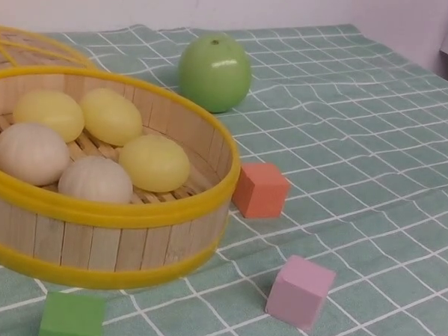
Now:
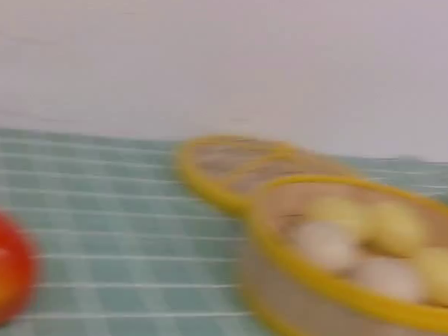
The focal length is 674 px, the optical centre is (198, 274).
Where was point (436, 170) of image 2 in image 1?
[162, 38]
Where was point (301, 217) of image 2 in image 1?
[11, 116]
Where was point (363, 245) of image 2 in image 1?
[73, 141]
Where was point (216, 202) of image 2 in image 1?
out of view
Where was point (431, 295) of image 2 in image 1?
[142, 186]
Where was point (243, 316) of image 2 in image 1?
out of view
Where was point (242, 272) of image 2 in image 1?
out of view
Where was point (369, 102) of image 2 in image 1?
out of view
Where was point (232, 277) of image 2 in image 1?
out of view
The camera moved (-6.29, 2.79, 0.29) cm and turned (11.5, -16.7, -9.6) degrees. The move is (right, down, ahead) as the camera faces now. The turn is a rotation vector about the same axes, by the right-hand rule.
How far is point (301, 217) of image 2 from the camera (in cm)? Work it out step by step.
In image 1: (11, 116)
Lens distortion: small
With the camera's turn undone = (11, 116) rotated by (-11.5, 16.7, 9.6) degrees = (230, 246)
Shift in x = 230 - 301 = -71 px
Pixels from centre = 230 - 198 = 32 px
Depth = (focal length · move right - pixels from centre · move ahead) / shift = (674 · (-6.29) - 32 · 0.29) / (-71) = (-4239.46 - 9.28) / (-71) = -4248.74 / (-71) = 59.8 cm
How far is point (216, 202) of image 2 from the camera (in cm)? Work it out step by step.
In image 1: out of view, so can't triangulate
Depth by eye ≈ 64.6 cm
